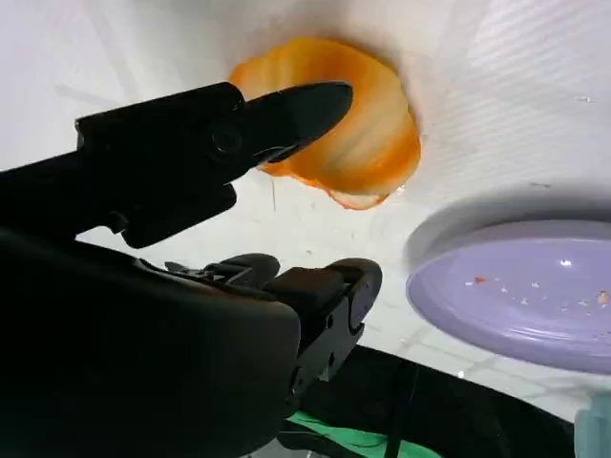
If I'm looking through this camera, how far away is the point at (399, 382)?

748 millimeters

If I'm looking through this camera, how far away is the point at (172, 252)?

453 millimeters

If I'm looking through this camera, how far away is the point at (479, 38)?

147 millimeters

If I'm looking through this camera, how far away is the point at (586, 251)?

217 millimeters

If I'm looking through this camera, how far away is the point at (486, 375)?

457 millimeters

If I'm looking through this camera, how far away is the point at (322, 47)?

154 millimeters

